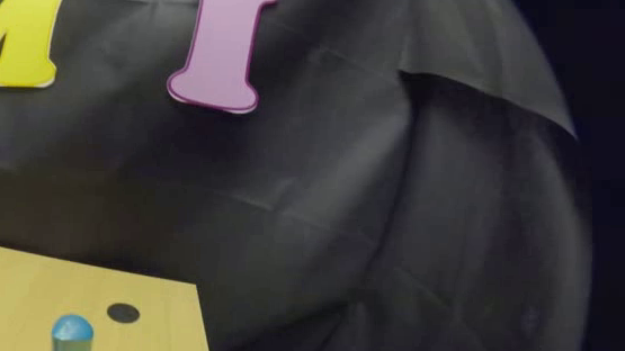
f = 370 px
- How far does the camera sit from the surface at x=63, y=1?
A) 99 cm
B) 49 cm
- B) 49 cm
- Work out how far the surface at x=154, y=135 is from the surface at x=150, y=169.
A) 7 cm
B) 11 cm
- A) 7 cm
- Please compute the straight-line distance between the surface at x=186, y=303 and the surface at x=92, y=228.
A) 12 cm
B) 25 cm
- B) 25 cm
